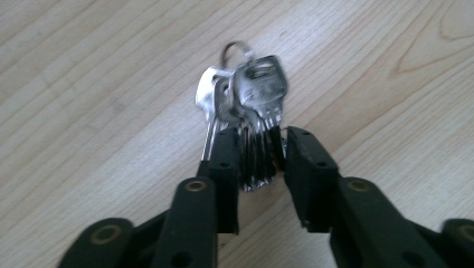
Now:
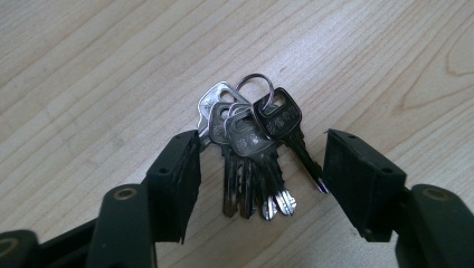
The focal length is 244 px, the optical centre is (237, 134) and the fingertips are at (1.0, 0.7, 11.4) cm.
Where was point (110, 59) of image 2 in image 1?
[108, 23]
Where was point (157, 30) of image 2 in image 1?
out of view
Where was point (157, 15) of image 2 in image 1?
out of view
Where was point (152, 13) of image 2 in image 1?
out of view
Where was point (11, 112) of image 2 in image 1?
[5, 77]
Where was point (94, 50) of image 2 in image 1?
[91, 14]
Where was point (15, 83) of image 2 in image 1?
[7, 47]
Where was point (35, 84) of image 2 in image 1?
[29, 48]
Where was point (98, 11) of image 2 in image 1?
out of view
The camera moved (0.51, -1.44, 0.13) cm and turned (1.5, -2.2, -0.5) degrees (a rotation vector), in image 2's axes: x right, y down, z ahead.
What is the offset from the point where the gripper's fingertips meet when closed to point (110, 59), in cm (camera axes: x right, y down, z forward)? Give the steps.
Same point in image 1: (108, 23)
Lens distortion: small
Without the rotation = (108, 23) rotated by (-1.5, 2.2, 0.5) degrees = (122, 32)
Parallax in y = 32 - 59 = -27 px
Pixels from centre = 32 - 134 = -102 px
Depth = (focal length * move down - pixels from centre * move ahead) / parallax = (244 * (-1.44) - (-102) * 0.13) / (-27) = (-351.36 - (-13.26)) / (-27) = -338.1 / (-27) = 12.5 cm
Right of the camera = (x - centre x) * depth / focal length = (110 - 237) * 12.5 / 244 = -6.5 cm
Down from the camera = (y - centre y) * depth / focal length = (59 - 134) * 12.5 / 244 = -3.8 cm
From the fingertips = (right, down, depth) - fingertips = (-6.5, -3.8, 12.5) - (1.0, 0.7, 11.4) = (-7.5, -4.5, 1.1) cm
Between the fingers? no
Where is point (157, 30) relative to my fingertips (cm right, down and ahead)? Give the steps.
Same point in image 1: out of view, so can't triangulate
Depth by eye ~ 11.9 cm
Right of the camera = (x - centre x) * depth / focal length = (157 - 237) * 11.9 / 244 = -3.9 cm
Down from the camera = (y - centre y) * depth / focal length = (30 - 134) * 11.9 / 244 = -5.1 cm
From the fingertips = (right, down, depth) - fingertips = (-3.9, -5.1, 11.9) - (1.0, 0.7, 11.4) = (-4.9, -5.8, 0.5) cm
Between the fingers? no
